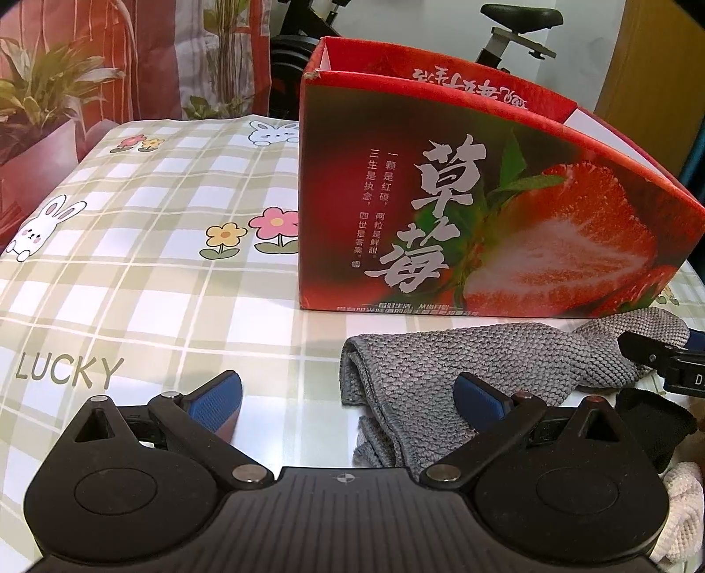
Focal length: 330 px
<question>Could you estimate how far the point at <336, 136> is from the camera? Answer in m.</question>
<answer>0.112 m</answer>
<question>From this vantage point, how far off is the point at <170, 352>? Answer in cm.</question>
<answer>16.1 cm</answer>
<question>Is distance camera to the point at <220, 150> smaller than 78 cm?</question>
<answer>Yes</answer>
